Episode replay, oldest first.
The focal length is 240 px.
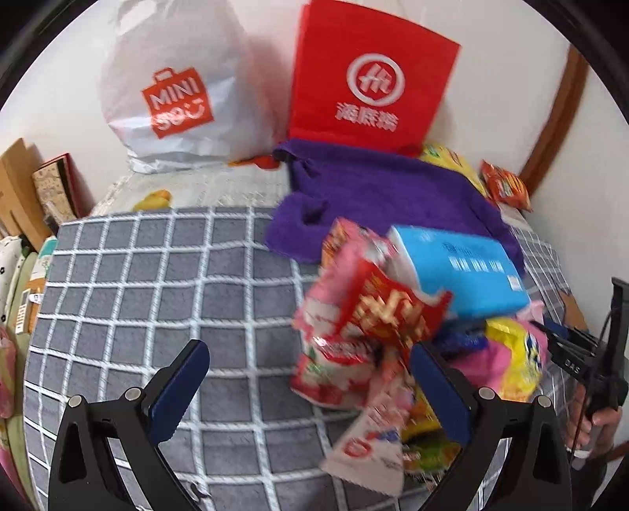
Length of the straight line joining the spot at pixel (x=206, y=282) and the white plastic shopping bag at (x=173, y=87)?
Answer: approx. 25.2 cm
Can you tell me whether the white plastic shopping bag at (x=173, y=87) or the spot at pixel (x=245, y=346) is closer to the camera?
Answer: the spot at pixel (x=245, y=346)
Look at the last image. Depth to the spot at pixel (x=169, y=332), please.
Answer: approx. 16.2 cm
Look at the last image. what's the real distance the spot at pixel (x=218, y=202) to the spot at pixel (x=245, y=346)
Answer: approx. 17.9 cm
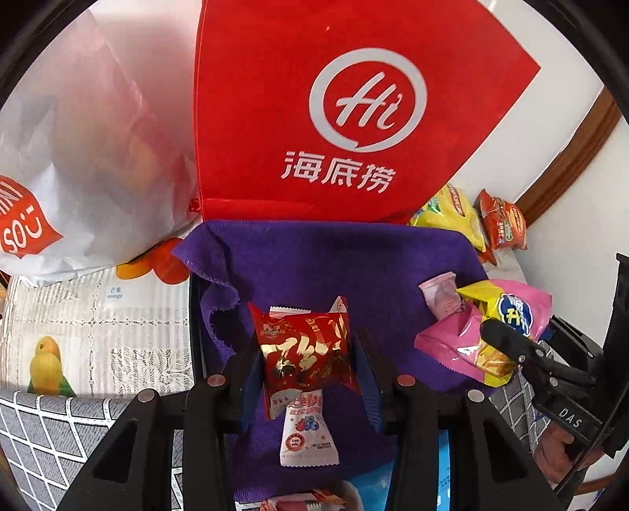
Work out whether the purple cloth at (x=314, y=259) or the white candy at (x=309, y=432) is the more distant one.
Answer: the purple cloth
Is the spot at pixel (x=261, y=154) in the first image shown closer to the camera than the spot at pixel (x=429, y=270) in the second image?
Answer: no
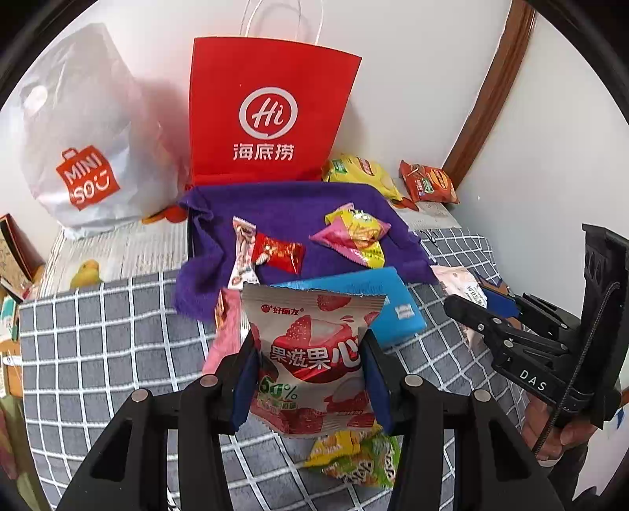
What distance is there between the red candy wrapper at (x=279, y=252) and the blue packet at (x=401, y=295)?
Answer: approx. 15.4 cm
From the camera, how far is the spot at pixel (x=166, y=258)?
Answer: approx. 28.7 cm
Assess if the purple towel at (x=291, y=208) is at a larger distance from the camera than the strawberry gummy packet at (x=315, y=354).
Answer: yes
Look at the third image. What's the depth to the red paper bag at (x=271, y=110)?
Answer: approx. 28.4 cm
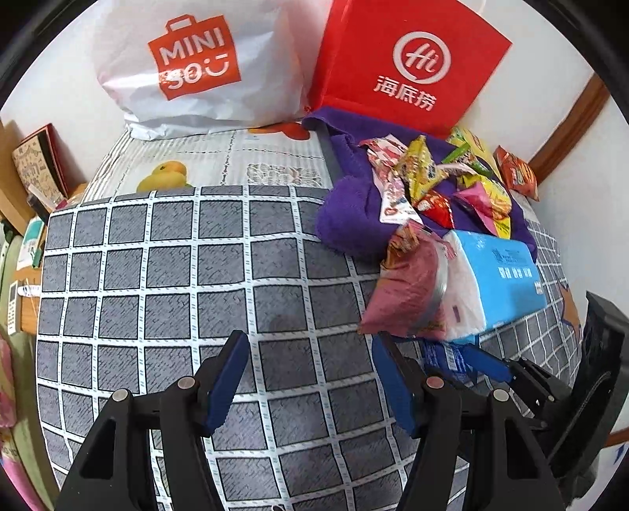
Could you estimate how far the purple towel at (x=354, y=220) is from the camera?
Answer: approx. 17.9 cm
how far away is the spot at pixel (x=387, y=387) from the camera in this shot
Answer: approx. 8.9 cm
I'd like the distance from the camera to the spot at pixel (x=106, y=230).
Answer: approx. 15.1 cm
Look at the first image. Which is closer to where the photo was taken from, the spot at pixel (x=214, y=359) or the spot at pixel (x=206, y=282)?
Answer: the spot at pixel (x=214, y=359)
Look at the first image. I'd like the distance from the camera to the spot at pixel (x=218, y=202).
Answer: approx. 26.5 cm
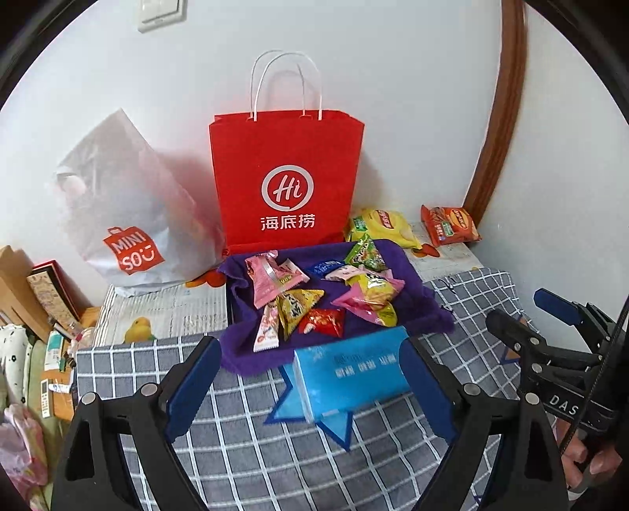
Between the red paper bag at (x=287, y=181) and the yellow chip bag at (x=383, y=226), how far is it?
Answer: approx. 25.4 cm
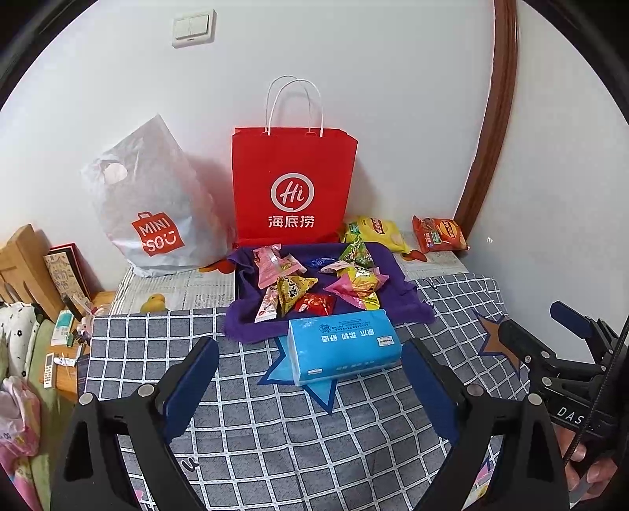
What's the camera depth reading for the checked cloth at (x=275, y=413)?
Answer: approx. 28.6 cm
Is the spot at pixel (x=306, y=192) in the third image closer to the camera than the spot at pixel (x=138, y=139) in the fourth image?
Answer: no
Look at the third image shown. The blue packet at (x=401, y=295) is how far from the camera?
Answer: approx. 25.6 cm
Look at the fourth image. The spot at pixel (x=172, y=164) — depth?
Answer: approx. 21.3 cm
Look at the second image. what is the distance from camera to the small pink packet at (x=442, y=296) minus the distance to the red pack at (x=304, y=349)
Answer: approx. 14.0 cm
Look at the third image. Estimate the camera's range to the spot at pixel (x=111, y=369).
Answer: approx. 17.9 cm
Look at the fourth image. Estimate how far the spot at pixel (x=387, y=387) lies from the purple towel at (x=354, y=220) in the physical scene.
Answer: approx. 12.5 cm
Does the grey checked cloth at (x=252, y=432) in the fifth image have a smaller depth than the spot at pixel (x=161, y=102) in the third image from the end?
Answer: no
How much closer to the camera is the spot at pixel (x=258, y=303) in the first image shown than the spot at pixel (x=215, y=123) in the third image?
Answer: 7.9 cm
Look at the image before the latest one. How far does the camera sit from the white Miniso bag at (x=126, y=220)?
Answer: approx. 26.9 cm
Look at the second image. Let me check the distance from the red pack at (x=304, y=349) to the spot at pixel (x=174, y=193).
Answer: approx. 17.9 cm
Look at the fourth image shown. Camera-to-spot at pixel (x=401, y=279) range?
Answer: approx. 16.6 cm
